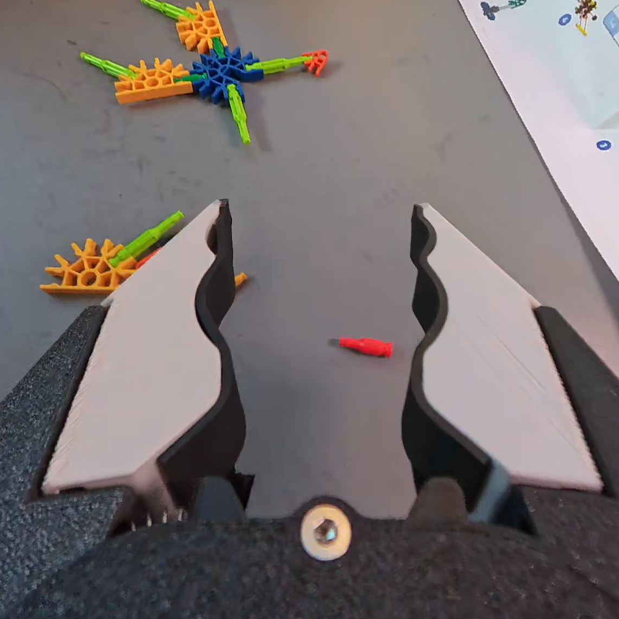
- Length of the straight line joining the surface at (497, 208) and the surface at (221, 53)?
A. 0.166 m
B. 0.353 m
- A
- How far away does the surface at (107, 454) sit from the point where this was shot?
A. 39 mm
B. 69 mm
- B
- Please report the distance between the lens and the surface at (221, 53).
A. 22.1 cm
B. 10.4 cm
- A
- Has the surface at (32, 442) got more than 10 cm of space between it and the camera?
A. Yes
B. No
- B
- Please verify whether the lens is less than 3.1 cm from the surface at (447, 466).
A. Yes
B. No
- B
